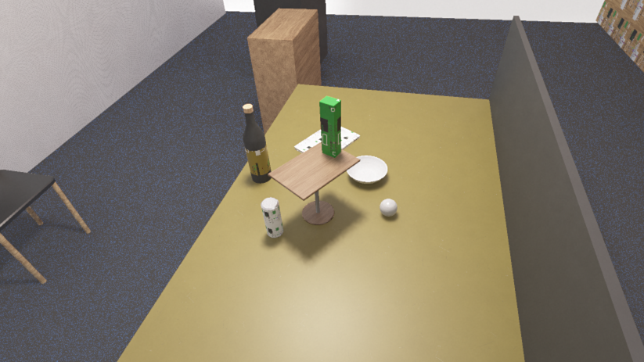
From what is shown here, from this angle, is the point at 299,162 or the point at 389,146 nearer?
the point at 299,162

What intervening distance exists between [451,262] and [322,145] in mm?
507

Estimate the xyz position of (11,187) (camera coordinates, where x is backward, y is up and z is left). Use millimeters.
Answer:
(-1987, -34, 1731)

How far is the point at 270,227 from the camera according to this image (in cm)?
110.3

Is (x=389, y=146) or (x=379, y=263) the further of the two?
(x=389, y=146)

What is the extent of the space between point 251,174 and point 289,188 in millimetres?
363

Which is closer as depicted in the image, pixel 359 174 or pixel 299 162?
pixel 299 162

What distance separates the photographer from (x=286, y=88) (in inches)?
93.73

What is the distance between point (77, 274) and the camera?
2084mm

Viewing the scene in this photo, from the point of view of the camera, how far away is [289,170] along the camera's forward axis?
3.504ft

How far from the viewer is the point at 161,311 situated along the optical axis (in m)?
0.967

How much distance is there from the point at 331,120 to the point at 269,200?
297 mm

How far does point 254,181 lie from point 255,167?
76mm

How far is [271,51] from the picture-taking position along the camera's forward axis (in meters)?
2.230

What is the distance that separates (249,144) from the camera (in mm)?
1220

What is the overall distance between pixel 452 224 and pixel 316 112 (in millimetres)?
830

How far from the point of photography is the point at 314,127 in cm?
159.8

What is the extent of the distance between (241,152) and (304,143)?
5.020 feet

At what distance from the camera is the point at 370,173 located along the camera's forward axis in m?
1.345

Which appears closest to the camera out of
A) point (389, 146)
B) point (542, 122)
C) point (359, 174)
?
point (542, 122)

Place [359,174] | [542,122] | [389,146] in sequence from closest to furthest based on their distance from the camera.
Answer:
[542,122]
[359,174]
[389,146]

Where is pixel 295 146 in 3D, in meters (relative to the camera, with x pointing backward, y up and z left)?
(-1.481, 0.141, 0.109)

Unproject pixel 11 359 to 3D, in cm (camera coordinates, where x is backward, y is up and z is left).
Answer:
(-173.0, -86.8, 151.4)
